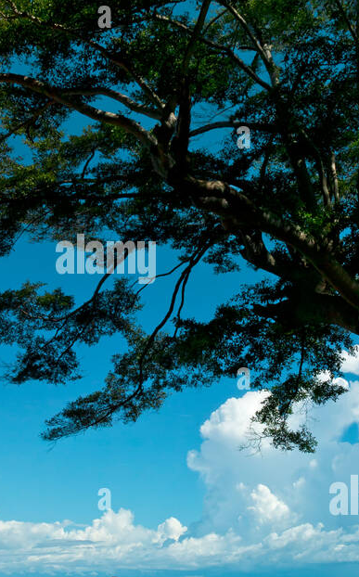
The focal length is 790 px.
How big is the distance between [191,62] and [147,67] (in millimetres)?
1036

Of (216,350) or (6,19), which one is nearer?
(6,19)

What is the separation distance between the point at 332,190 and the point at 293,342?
11.9 ft

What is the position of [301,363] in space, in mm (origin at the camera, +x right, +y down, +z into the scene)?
(2460, 1528, 16511)

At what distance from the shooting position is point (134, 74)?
12.1 metres

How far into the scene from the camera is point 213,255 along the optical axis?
1587 centimetres

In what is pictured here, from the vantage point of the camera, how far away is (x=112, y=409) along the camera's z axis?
610 inches

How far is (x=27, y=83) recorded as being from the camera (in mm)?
11962

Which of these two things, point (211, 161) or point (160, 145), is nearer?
point (160, 145)

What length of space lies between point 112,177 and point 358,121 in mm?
4356

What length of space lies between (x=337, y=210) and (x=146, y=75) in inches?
149

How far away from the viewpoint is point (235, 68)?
48.5ft

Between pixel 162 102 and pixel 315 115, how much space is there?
256cm

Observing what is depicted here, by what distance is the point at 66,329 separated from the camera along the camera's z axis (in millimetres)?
15024

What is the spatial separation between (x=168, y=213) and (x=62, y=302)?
2.64m

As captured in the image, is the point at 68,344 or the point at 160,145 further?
the point at 68,344

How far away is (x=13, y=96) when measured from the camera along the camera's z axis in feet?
43.9

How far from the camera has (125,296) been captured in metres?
15.7

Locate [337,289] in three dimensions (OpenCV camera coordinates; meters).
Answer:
(2.30, 0.02, 11.96)

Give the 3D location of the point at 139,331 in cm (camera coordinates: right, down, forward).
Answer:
(-83, 88, 1617)

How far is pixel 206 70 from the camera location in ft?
46.1
